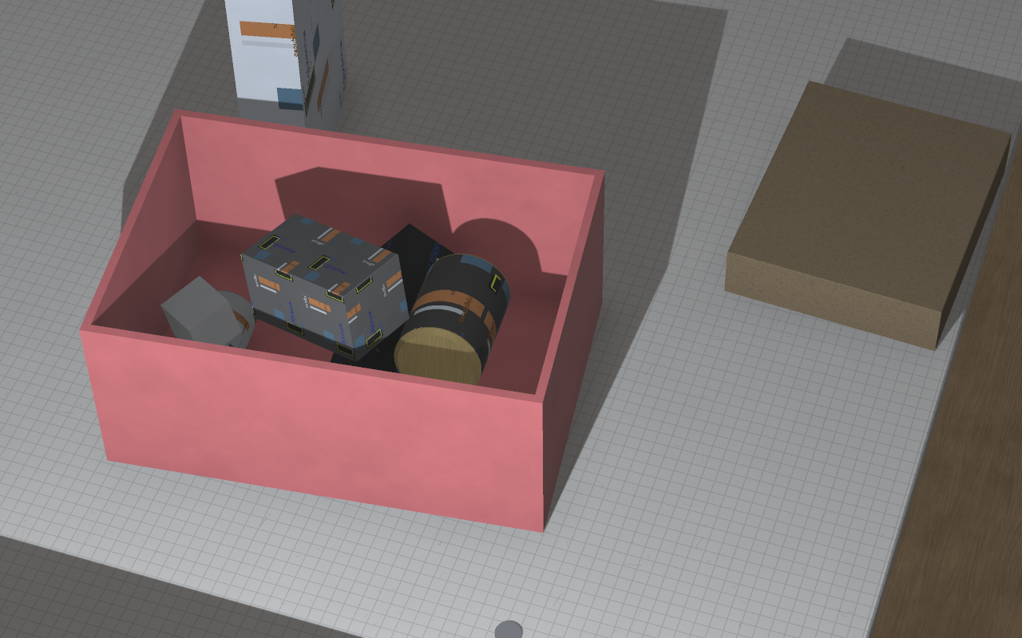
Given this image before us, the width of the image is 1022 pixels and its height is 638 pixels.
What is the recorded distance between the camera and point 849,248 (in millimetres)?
2254

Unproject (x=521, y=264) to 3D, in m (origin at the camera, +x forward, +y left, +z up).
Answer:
(2.256, -0.010, 0.048)

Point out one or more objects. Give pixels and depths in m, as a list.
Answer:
- block (201, 314): 2.148 m
- box (868, 214): 2.280 m

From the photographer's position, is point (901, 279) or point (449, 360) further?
point (901, 279)

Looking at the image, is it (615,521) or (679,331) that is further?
(679,331)

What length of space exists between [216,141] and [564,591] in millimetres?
503

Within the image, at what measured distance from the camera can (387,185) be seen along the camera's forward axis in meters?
2.217

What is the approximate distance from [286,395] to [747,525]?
1.310 ft

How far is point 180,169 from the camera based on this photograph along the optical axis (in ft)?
7.323

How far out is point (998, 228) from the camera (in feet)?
11.909

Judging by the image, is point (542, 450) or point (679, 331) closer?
point (542, 450)

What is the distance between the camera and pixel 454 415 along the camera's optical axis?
2025 mm

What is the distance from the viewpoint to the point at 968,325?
351.0 cm

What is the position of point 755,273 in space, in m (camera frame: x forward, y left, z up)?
(2.258, -0.217, 0.041)

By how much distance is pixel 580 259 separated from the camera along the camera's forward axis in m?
2.089

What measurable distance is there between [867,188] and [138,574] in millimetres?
739

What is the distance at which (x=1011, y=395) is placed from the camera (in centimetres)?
342.7

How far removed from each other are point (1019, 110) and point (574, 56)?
1.419ft
